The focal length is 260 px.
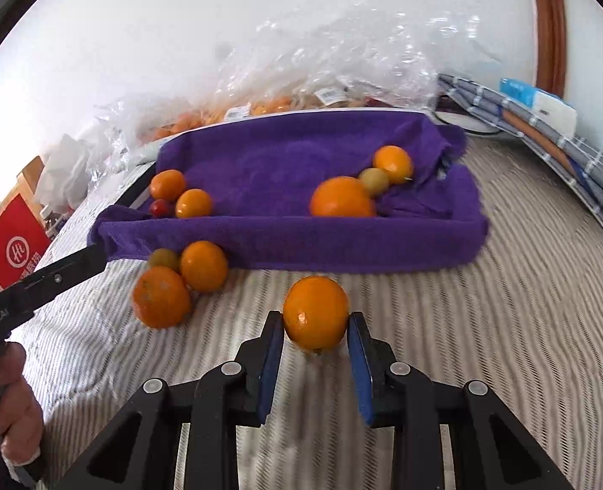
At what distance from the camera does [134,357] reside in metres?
0.139

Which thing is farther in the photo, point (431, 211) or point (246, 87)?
point (246, 87)

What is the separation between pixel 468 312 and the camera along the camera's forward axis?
0.125 m

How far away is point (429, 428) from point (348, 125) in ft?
0.985

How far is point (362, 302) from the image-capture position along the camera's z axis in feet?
0.477

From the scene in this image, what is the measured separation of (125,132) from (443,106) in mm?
503

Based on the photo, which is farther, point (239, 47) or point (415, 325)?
point (239, 47)

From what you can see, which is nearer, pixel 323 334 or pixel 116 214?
pixel 323 334

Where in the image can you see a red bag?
(13, 244)

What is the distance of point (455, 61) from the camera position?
22.7cm

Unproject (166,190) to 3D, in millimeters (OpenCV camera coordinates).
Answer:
(-141, -57, 242)

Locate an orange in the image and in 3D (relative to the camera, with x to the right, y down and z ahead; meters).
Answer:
(315, 318), at (0.006, 0.031, 0.106)

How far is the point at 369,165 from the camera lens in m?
0.225

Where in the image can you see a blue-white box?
(539, 108)

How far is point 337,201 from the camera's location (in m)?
0.154

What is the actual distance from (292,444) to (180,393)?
0.206ft

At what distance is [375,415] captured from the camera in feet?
0.203

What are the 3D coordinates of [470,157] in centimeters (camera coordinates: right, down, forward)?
(19.4, -10.3, 24.4)

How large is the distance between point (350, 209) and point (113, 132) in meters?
0.439

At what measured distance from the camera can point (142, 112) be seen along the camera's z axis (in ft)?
1.136

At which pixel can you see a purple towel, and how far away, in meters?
(293,235), 0.152 meters
